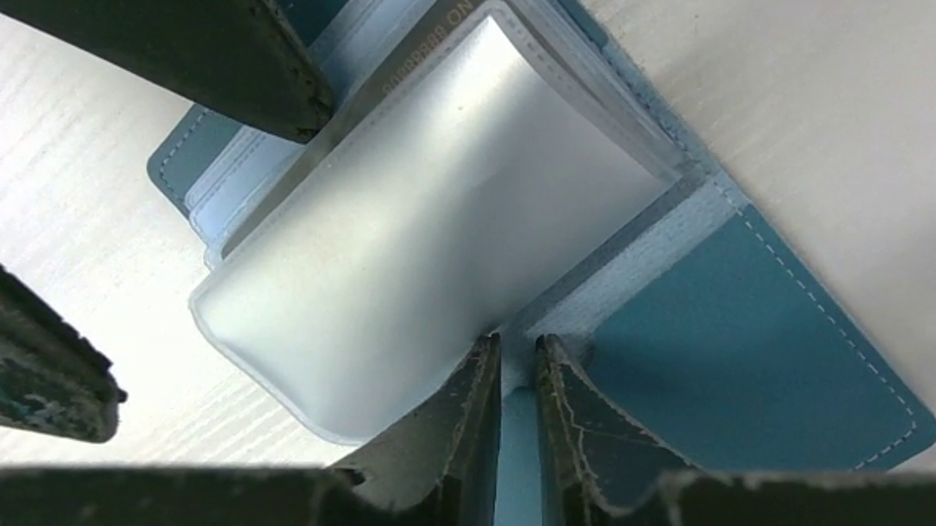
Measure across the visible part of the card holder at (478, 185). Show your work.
Real span ≈ 4.7 cm
Opposite edges: (336, 148), (499, 326)
Apparent span = sqrt((499 - 336)^2 + (326 - 148)^2) = 241 px
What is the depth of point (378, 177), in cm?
12.1
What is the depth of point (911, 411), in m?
0.134
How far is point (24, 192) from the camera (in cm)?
18.7
